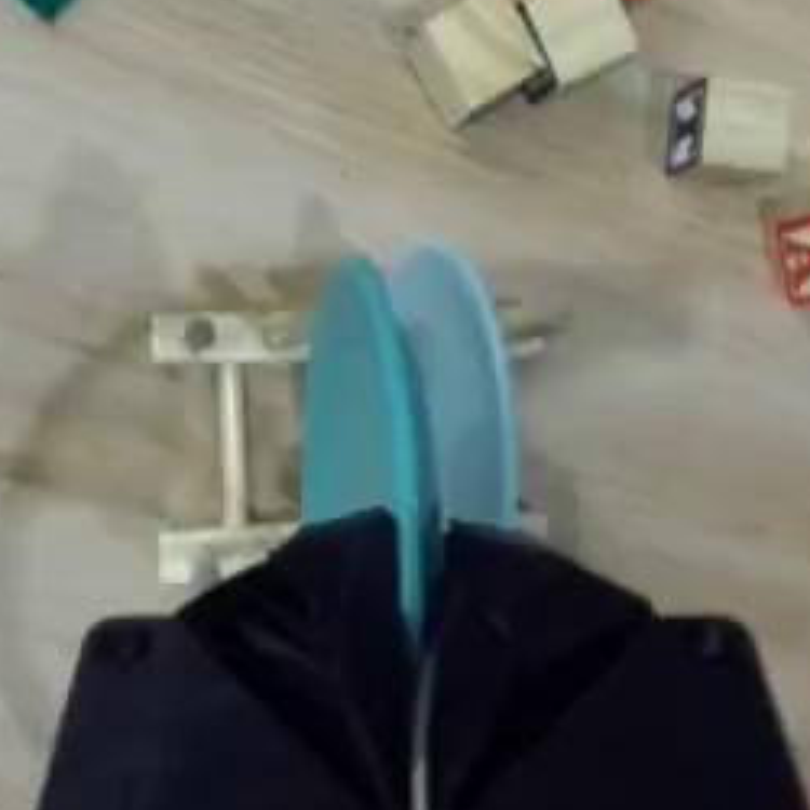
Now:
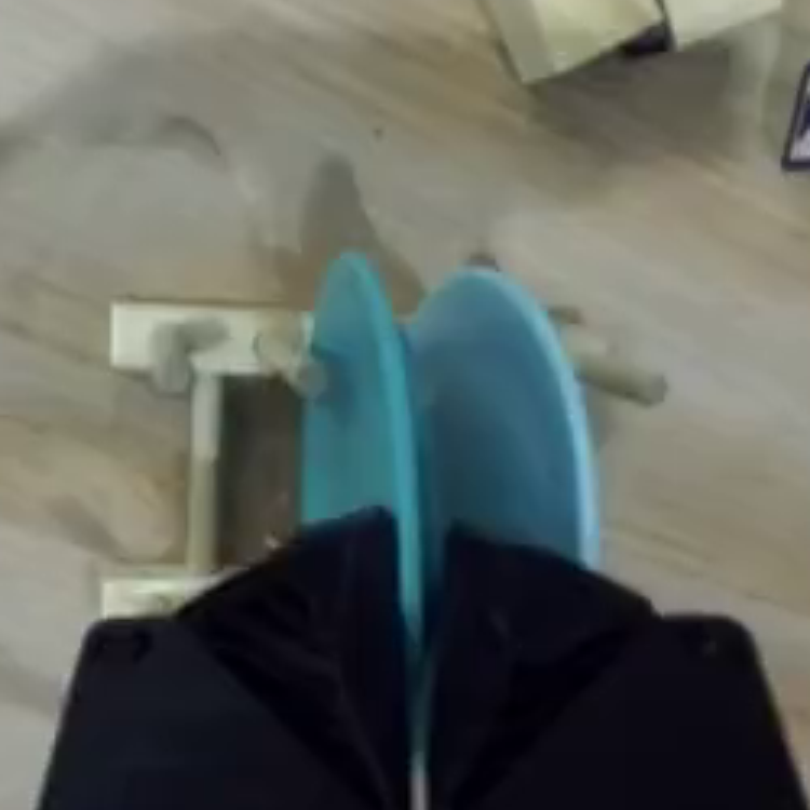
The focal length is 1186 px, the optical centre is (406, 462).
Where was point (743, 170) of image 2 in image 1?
[636, 180]
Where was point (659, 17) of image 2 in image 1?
[544, 65]
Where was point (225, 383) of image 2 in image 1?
[244, 370]
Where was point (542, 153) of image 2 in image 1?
[474, 181]
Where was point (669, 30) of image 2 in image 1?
[553, 75]
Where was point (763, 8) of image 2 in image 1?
[622, 51]
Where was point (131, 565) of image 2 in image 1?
[181, 528]
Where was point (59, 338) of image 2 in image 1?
[115, 350]
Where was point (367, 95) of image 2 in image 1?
[334, 149]
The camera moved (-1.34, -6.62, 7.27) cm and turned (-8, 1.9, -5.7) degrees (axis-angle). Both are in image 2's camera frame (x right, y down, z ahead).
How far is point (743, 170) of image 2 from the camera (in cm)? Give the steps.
Match in image 1: (636, 180)
Lens distortion: small
With the camera's turn undone = (636, 180) rotated by (8, -1.9, 5.7) degrees = (641, 24)
Shift in y = 24 - 170 = -146 px
Pixels from centre = 24 - 462 = -438 px
Depth = (focal length × move down - pixels from centre × move ahead) / shift = (1186 × (-6.62) - (-438) × 7.27) / (-146) = (-7851.32 - (-3184.26)) / (-146) = -4667.06 / (-146) = 32.0 cm
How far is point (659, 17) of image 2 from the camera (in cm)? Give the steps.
Match in image 1: (544, 65)
Lens distortion: small
With the camera's turn undone = (544, 65) rotated by (8, -1.9, 5.7) degrees = (561, -112)
Shift in y = -112 - 17 = -129 px
Pixels from centre = -112 - 462 = -574 px
Depth = (focal length × move down - pixels from centre × move ahead) / shift = (1186 × (-6.62) - (-574) × 7.27) / (-129) = (-7851.32 - (-4172.98)) / (-129) = -3678.34 / (-129) = 28.5 cm
